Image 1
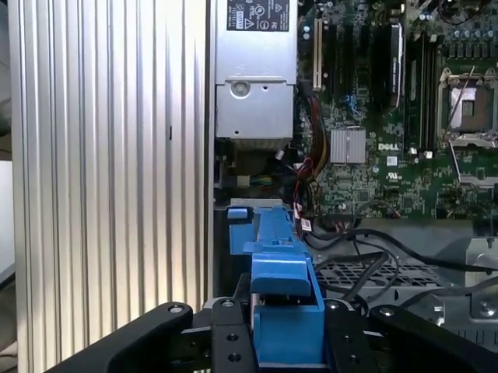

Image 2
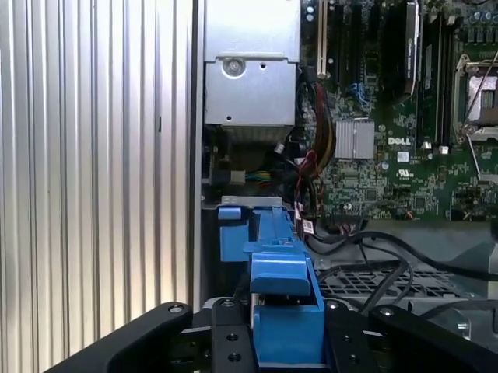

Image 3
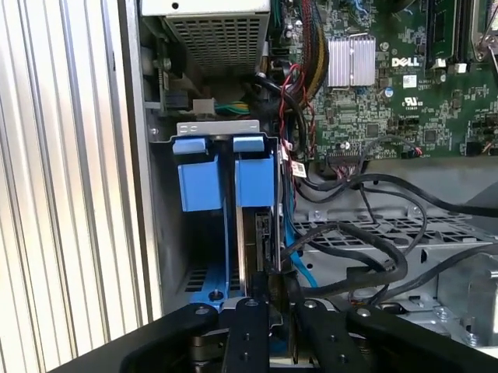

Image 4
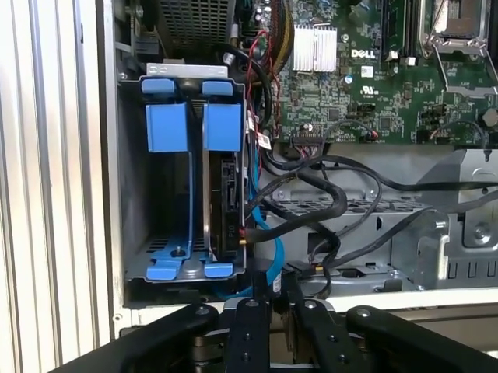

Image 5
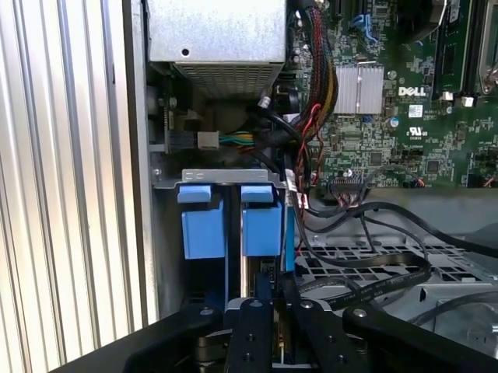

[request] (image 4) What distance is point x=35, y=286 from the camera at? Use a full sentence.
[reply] Seen from the camera, point x=35, y=286 lies at a depth of 311 mm.
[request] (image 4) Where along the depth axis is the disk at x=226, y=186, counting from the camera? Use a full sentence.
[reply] The disk at x=226, y=186 appears at a camera distance of 183 mm.
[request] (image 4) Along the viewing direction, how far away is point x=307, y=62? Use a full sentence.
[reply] The distance between the lens and point x=307, y=62 is 309 mm.
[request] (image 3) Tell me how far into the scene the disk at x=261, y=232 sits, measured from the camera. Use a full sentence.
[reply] The disk at x=261, y=232 lies at roughly 179 mm from the camera.
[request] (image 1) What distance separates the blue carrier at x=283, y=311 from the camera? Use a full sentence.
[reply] Along the camera's viewing axis, the blue carrier at x=283, y=311 is 97 mm out.
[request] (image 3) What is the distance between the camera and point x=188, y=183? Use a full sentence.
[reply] Point x=188, y=183 has a depth from the camera of 169 mm.
